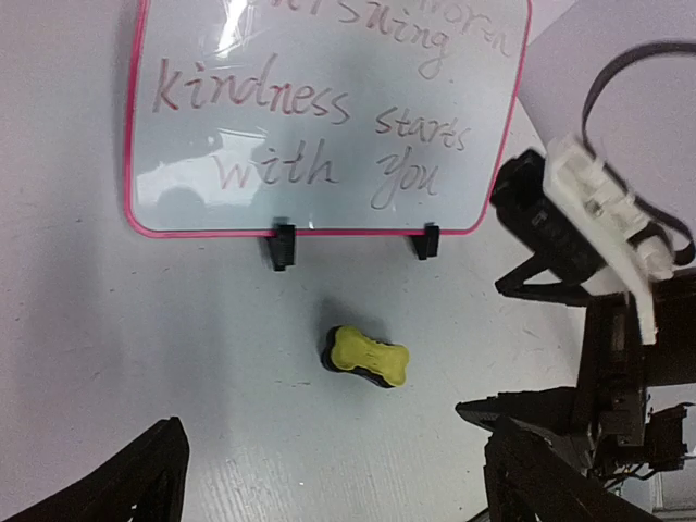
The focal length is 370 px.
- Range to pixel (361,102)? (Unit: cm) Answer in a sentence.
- The estimated depth of pixel (361,102) from the camera is 26.7 cm.
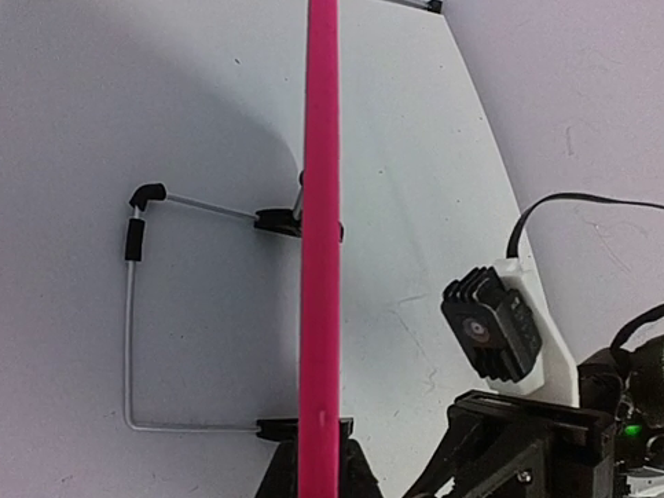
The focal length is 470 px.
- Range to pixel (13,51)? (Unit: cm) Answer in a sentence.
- The estimated depth of pixel (13,51) from the camera is 23.7 cm.
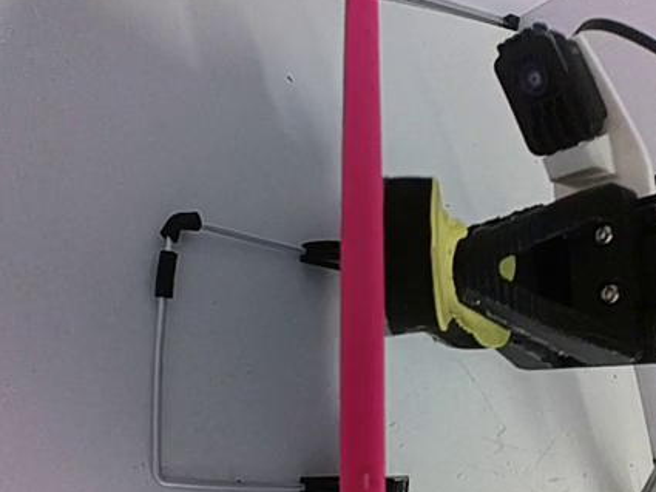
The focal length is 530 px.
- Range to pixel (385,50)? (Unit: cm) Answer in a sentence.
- The estimated depth of pixel (385,50) from the camera is 48.0 cm.
